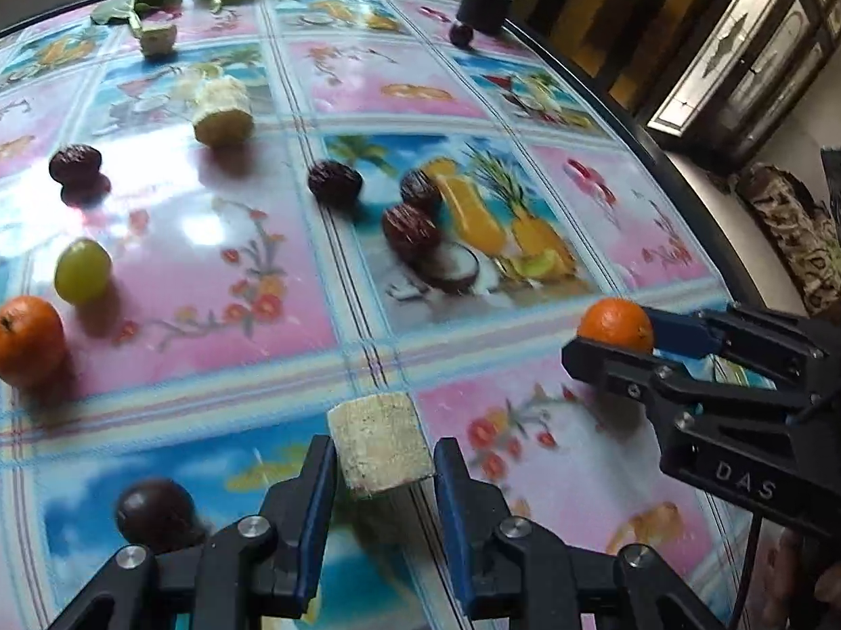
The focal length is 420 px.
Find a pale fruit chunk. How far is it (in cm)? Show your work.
Pixel: (380, 445)
Edge pixels: (365, 396), (394, 488)
Size in the image = √((394 − 365)² + (488 − 396)²) = 96 px
Real size ≈ 2.6 cm
Depth = focal length × real size ÷ size in the image = 420 × 2.6 ÷ 96 = 11.4 cm
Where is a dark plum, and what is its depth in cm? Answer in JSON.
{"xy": [153, 513], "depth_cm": 9.4}
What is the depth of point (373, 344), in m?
0.158
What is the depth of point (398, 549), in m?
0.125
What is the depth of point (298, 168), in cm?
19.2
